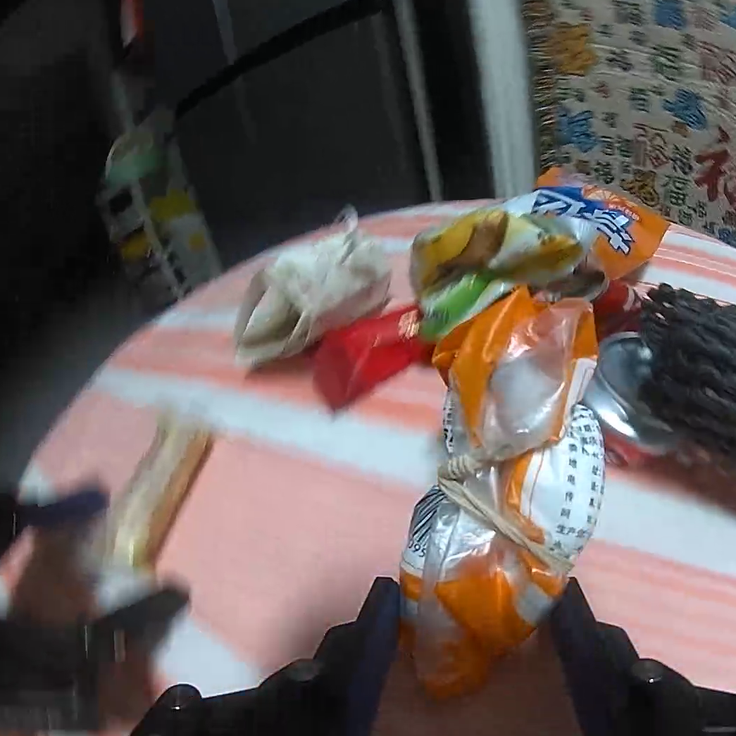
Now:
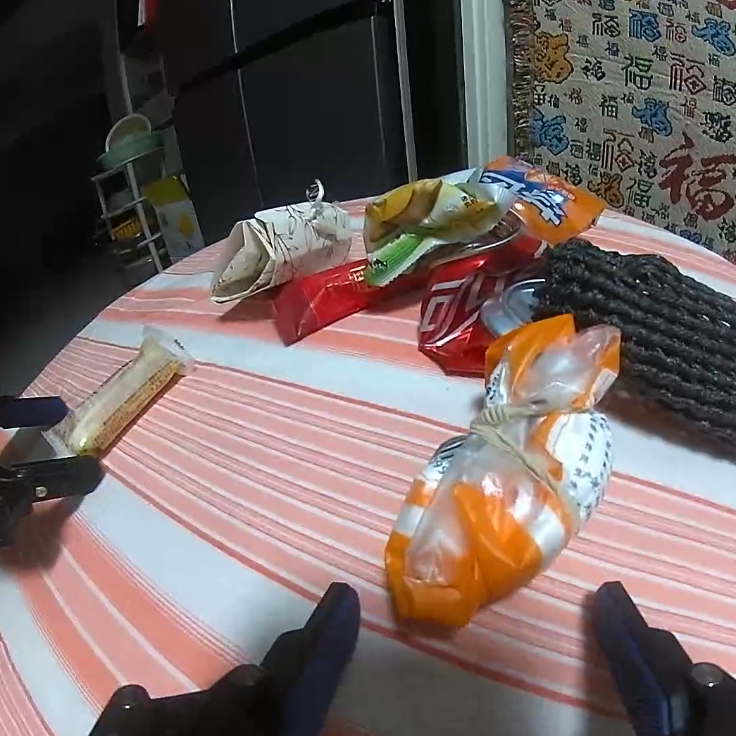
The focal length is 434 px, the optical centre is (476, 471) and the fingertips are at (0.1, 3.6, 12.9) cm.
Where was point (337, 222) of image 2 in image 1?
[373, 254]
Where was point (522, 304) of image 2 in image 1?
[614, 373]
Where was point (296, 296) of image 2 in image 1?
[338, 353]
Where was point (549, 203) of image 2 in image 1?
[615, 226]
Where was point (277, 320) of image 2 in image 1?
[318, 382]
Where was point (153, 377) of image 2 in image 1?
[183, 456]
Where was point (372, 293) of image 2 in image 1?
[427, 348]
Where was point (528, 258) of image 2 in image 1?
[617, 308]
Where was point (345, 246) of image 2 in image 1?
[385, 283]
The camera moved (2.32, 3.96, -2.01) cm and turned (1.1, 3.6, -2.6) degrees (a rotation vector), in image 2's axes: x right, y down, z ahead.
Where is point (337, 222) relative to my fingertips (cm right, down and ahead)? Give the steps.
In image 1: (373, 254)
Lens distortion: too large to triangulate
Depth ≈ 21.6 cm
Right of the camera ≈ -8.2 cm
Down from the camera ≈ -14.7 cm
Offset = (right, down, depth) − fingertips = (-8.2, -14.7, 21.6) − (0.1, 3.6, 12.9) = (-8.3, -18.3, 8.7) cm
Between the fingers? no
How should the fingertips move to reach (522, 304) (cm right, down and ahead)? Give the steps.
In image 1: (614, 373)
Lens distortion: small
Corrected for the turn = (614, 373) rotated by (-1.1, -3.6, 2.6) degrees = (588, 389)
Disparity in y = 389 − 304 = 85 px
Pixels from centre = 389 − 471 = -82 px
Depth = (focal length × move down − pixels from centre × move ahead) ÷ disparity = (434 × 3.96 − (-82) × (-2.01)) ÷ 85 = (1718.64 − 164.82) ÷ 85 = 1553.82 ÷ 85 = 18.3 cm
Right of the camera ≈ 2.1 cm
Down from the camera ≈ -7.5 cm
Offset = (right, down, depth) − fingertips = (2.1, -7.5, 18.3) − (0.1, 3.6, 12.9) = (2.0, -11.1, 5.4) cm
Between the fingers? no
